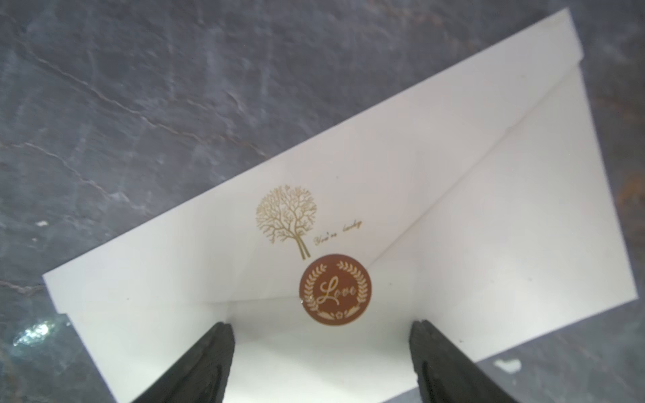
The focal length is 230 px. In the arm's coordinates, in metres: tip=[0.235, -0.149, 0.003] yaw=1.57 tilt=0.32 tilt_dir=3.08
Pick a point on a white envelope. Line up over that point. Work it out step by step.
White envelope: pixel (349, 182)
Where the gripper would land: (320, 331)
Gap right in the picture ≈ 0.012 m
Gap up in the picture ≈ 0.059 m
Picture right, in the arm's axes = (cos(yaw), sin(yaw)) = (cos(1.57), sin(1.57)) = (0.001, 1.000)
Picture up, in the arm's axes = (-sin(yaw), cos(yaw)) = (-1.000, 0.001)
Move = gap right × picture right + gap up × picture up = 0.012 × (0.001, 1.000) + 0.059 × (-1.000, 0.001) = (-0.059, 0.012) m
Target = tip + move = (0.235, -0.149) + (-0.059, 0.012) = (0.176, -0.137) m
Distance to move = √((-0.059)² + 0.012²) = 0.060 m
Already lined up (within 0.02 m)? 0.060 ≥ 0.02, so no
